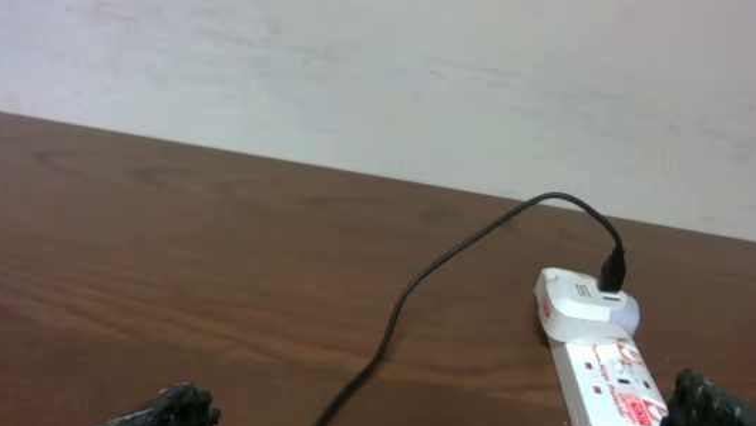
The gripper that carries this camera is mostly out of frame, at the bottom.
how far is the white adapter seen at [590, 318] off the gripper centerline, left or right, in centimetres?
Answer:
11.8 cm right
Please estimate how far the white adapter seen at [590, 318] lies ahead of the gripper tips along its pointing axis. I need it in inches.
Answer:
8.5 in
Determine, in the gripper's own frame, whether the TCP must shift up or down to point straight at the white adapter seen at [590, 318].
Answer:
down
